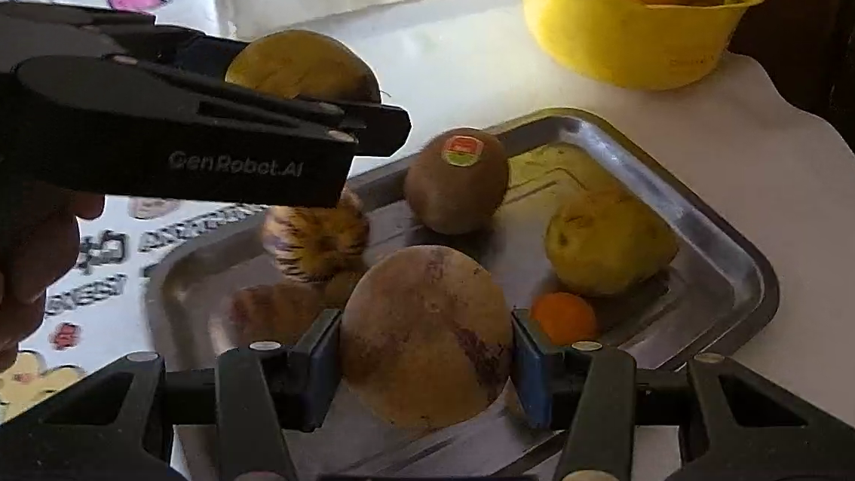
Input: Does the part of the yellow bowl seen at (598, 30) fall inside the right half of the frame?
Output: yes
Input: If one sentence says the yellow bowl seen at (598, 30) is not left of centre and another says the yellow bowl seen at (598, 30) is not right of centre, which sentence is correct, the second or the first?
Output: the first
Input: To push the metal tray seen at (719, 292) off the nearer of the photo's left and right edges, which side of it do I poke, left or right?
Output: left
